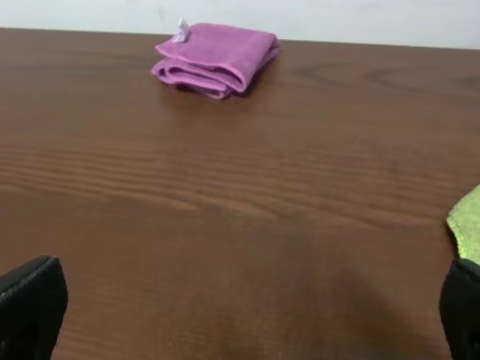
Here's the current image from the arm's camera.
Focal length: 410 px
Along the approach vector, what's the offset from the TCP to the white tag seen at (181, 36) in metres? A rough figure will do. about 0.43 m
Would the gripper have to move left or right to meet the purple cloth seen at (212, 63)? left
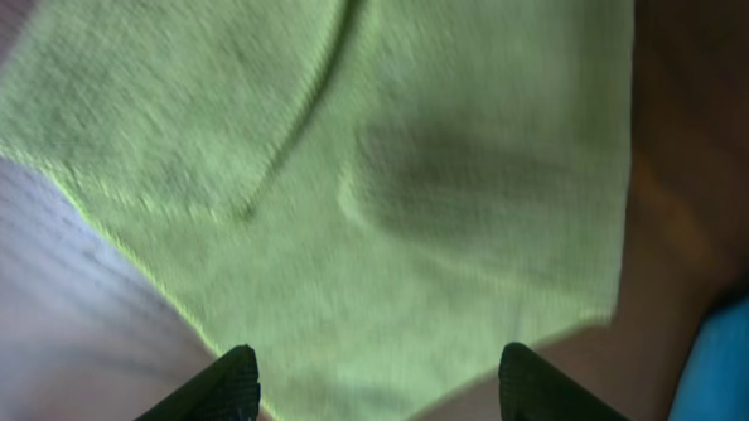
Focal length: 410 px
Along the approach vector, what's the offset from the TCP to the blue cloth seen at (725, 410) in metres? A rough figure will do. about 0.07 m
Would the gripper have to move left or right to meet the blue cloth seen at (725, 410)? right
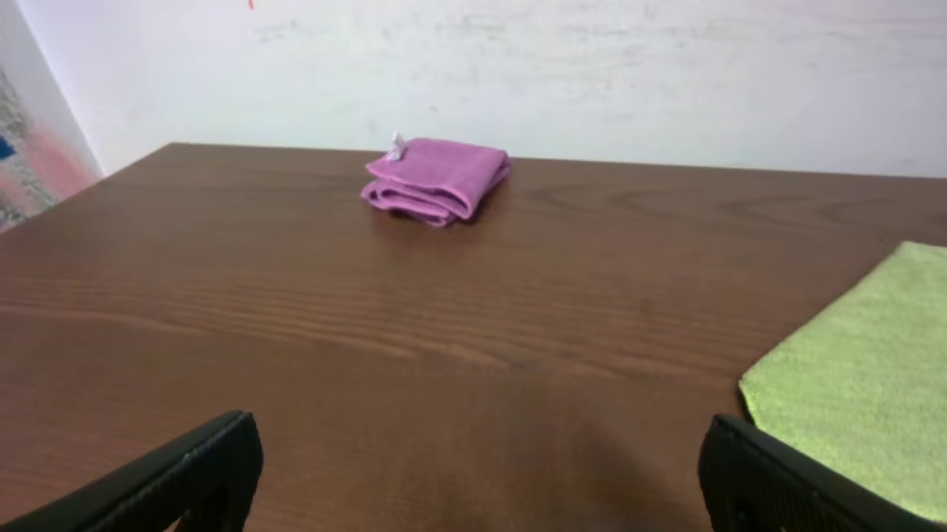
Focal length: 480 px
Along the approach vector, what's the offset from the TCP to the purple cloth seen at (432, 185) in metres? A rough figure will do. about 0.37 m
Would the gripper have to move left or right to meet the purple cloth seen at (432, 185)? left
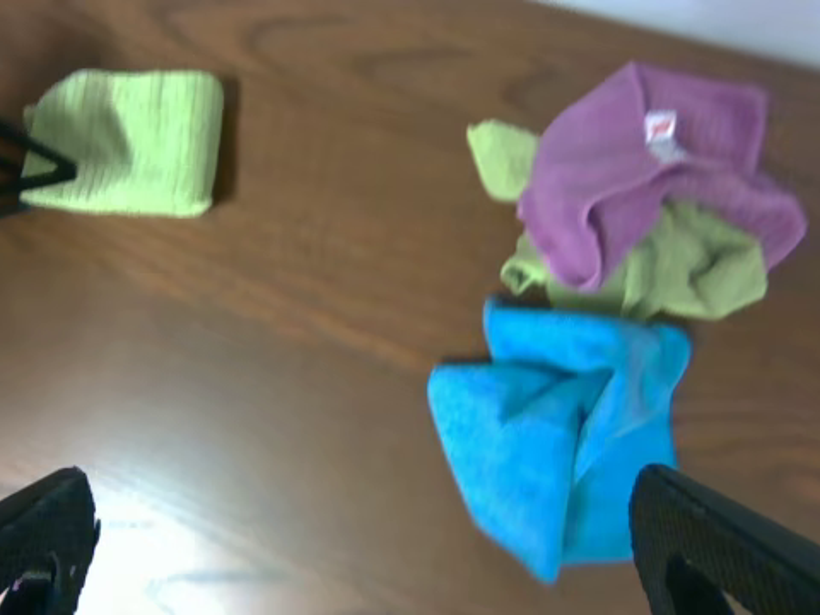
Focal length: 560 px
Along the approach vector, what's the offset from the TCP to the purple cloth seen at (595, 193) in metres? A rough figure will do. about 0.29 m
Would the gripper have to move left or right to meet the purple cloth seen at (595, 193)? right
